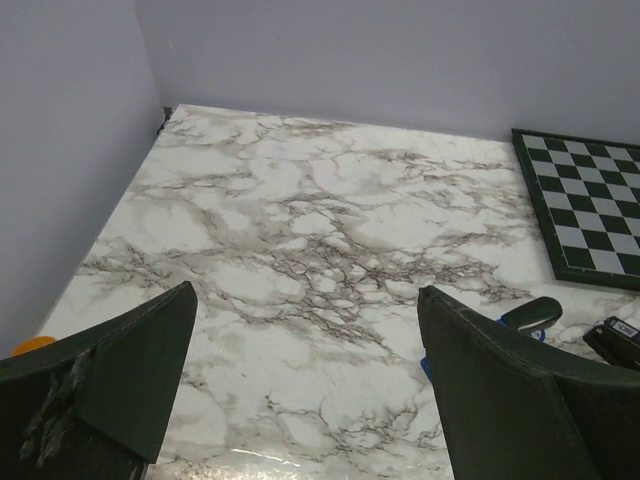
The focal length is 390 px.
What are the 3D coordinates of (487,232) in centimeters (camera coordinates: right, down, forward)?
(22.8, -1.7, 54.0)

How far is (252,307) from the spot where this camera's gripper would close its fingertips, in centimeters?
30.5

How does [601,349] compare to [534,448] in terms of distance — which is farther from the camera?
[601,349]

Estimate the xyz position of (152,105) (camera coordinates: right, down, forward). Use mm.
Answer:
(-291, -238, 665)

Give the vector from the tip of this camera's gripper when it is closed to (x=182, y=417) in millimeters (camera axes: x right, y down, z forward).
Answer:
(-124, 142, 212)

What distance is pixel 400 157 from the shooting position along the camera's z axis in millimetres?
635

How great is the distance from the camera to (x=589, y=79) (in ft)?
1.97

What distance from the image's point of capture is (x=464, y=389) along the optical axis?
0.10 m

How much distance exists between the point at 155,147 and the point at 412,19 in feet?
1.41

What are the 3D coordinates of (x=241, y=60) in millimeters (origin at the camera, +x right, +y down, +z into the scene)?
(-132, -299, 631)

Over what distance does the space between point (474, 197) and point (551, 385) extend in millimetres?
563

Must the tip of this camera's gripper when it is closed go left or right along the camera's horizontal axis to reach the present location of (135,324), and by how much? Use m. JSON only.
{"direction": "left", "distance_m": 0.043}

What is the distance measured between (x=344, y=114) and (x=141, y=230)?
39.1cm

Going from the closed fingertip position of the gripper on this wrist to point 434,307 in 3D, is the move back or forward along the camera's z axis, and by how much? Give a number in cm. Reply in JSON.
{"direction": "back", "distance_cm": 2.1}

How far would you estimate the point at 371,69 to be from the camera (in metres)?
0.62

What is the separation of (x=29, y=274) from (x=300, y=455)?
34.6cm

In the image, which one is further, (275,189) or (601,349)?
(275,189)

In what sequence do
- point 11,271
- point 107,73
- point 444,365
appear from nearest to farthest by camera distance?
point 444,365 → point 11,271 → point 107,73

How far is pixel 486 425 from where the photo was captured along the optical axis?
88 mm

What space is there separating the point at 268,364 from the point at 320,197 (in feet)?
0.84

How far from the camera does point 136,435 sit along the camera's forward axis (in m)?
0.10

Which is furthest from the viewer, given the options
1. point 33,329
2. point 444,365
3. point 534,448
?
point 33,329

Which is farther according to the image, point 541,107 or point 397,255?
point 541,107

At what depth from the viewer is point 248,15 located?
1.897ft

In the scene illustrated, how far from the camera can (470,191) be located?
59.2cm

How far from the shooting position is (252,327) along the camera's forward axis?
0.42 metres

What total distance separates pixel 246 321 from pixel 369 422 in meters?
0.16
